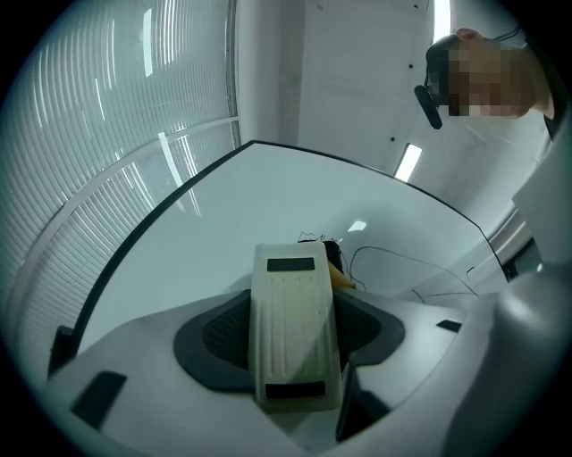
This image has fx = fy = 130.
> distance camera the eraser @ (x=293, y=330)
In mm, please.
67 millimeters
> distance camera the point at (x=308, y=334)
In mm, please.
67 millimeters
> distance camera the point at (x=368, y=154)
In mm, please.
1550 millimeters
